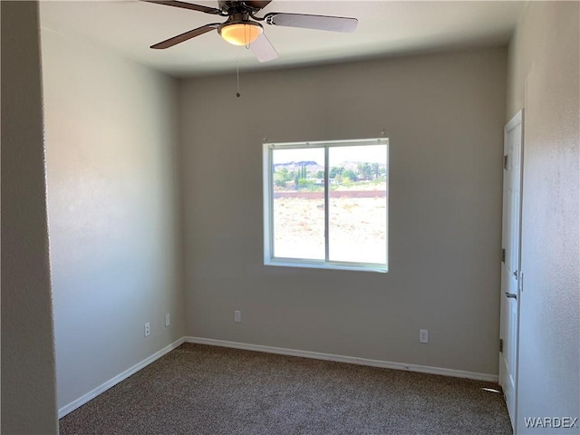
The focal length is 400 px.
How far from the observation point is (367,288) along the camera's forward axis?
142 inches

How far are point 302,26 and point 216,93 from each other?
2003 mm

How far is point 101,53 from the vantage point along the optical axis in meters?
3.13

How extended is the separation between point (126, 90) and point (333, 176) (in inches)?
78.1

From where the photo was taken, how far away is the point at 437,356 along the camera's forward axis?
3.42 m

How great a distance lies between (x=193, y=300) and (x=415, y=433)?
8.20 ft

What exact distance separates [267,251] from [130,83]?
1978 millimetres

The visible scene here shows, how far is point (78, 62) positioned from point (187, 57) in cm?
85

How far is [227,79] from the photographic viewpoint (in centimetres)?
391

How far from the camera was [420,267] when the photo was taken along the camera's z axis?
343 centimetres

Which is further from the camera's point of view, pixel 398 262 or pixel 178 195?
pixel 178 195

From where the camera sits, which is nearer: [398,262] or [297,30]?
[297,30]

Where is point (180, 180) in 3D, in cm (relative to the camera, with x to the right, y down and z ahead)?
(-114, -38, 413)

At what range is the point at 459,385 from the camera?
320 cm

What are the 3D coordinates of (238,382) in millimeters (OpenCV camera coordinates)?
(-427, 1378, 3303)

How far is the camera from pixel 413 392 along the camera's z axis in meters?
3.10

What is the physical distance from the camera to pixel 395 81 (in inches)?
134

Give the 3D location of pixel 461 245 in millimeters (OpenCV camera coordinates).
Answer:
(1431, 230, 3303)

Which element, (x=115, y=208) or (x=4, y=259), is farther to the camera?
(x=115, y=208)

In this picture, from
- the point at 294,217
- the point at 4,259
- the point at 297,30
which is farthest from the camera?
the point at 294,217

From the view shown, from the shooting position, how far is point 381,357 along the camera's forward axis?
359cm

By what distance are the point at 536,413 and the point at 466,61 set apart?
102 inches

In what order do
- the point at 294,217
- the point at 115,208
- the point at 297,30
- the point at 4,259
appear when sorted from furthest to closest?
1. the point at 294,217
2. the point at 115,208
3. the point at 297,30
4. the point at 4,259
